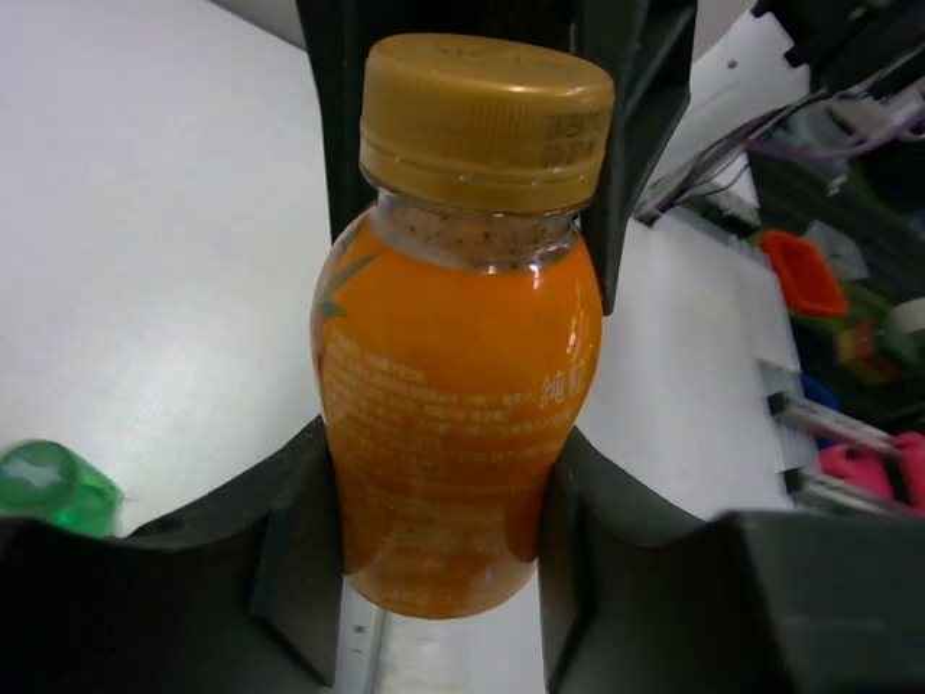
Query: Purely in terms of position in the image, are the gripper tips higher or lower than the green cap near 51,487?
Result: higher
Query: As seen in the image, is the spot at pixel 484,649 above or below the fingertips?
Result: below
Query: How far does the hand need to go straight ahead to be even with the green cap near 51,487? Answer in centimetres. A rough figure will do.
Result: 2 centimetres
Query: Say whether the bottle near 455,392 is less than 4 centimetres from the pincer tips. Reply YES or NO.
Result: NO
